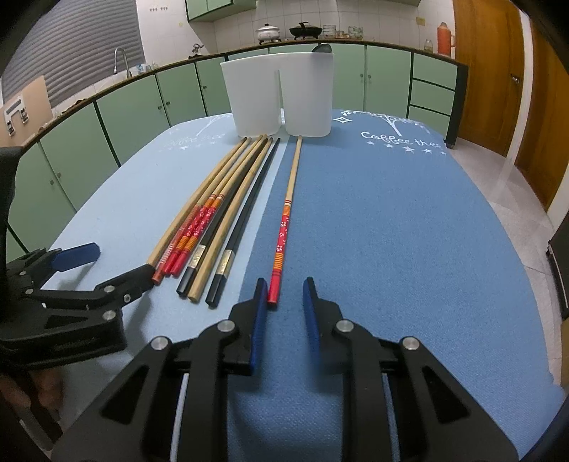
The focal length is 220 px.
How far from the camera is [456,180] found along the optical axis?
0.638 feet

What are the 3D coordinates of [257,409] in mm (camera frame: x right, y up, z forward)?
(-13, -85, 79)

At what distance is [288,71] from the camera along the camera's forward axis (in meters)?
0.218

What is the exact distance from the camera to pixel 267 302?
0.389ft

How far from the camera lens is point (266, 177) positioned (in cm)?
21.5

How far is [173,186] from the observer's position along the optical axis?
8.90 inches

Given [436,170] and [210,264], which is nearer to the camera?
[210,264]

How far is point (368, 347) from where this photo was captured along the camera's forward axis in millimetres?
63

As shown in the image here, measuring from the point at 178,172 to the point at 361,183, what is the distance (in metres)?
0.218

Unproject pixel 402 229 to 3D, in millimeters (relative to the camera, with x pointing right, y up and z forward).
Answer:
(91, 3, 152)

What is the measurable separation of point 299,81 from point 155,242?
24.4 cm

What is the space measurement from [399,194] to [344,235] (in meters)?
0.078

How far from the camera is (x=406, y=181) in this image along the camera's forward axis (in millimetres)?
195

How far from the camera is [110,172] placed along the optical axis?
1.043 metres

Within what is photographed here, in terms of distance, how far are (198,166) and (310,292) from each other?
22.2 cm

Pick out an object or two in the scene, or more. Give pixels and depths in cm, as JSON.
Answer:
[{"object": "lone red-handled chopstick", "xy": [283, 238], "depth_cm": 15.3}, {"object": "blue table mat", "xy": [391, 231], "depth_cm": 15.1}, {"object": "white two-compartment holder", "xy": [305, 95], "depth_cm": 23.9}]

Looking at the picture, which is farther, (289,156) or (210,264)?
(289,156)

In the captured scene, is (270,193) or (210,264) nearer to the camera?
(210,264)
